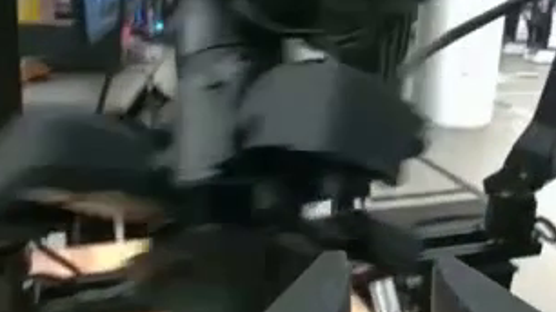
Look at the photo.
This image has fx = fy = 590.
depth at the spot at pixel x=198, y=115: 0.240 m
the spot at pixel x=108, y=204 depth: 0.212 m
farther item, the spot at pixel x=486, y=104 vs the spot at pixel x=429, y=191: The spot at pixel x=486, y=104
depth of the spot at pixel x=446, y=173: 3.451 m
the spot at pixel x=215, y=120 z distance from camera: 0.236 m
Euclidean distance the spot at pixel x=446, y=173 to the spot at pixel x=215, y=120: 3.380 m
